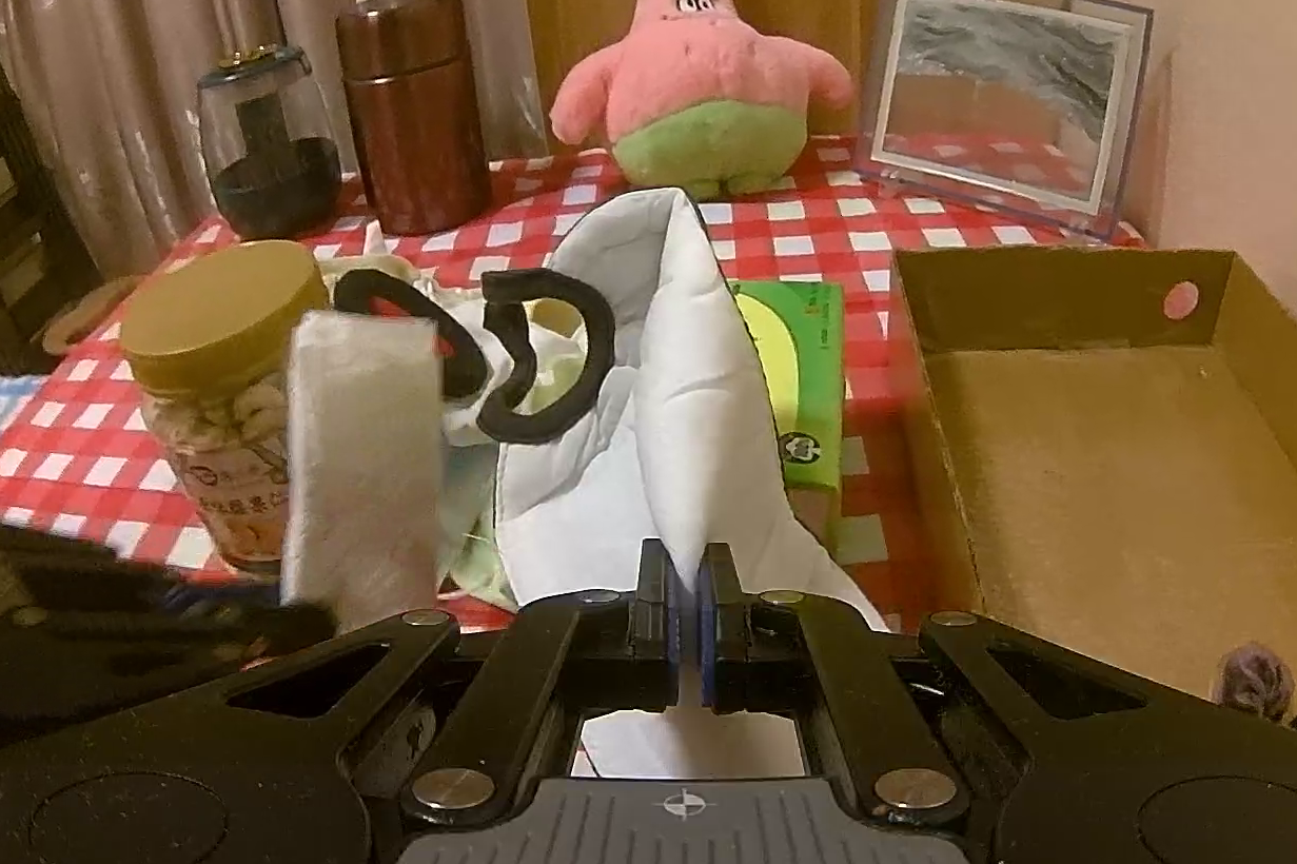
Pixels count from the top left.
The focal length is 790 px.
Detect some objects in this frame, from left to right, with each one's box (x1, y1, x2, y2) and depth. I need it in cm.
plastic jar: [120, 241, 328, 576], 25.3 cm
glass coffee pot: [198, 44, 341, 240], 62.3 cm
green box: [730, 280, 844, 551], 31.0 cm
small purple object: [1214, 643, 1294, 723], 19.6 cm

